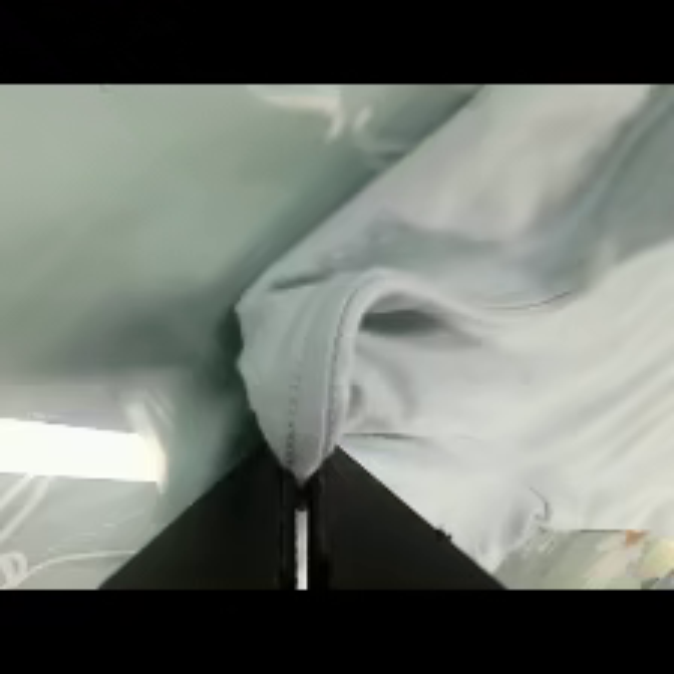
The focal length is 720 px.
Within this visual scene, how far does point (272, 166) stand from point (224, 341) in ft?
0.141

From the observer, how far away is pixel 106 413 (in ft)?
0.532

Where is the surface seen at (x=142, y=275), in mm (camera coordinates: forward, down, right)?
(150, -15, -35)

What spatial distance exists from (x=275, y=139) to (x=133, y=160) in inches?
1.24

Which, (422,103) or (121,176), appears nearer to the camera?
(121,176)

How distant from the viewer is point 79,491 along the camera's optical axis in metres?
0.169

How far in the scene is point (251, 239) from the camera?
0.161 meters

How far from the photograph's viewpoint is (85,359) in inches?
5.98

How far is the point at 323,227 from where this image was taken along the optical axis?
17.0 cm

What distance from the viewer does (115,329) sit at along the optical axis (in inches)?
6.00

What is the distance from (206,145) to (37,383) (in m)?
0.059

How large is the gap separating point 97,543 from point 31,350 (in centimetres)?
6.1

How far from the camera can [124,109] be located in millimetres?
130

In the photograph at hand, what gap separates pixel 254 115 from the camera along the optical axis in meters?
0.146

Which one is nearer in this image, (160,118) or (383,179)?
(160,118)

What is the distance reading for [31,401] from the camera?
149 mm

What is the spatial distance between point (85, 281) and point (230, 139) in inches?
1.59

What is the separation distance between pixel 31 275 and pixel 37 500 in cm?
5.6

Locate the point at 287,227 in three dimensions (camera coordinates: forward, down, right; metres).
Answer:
(0.166, -0.028, -0.006)

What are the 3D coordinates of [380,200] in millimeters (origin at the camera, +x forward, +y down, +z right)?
(178, -37, 16)
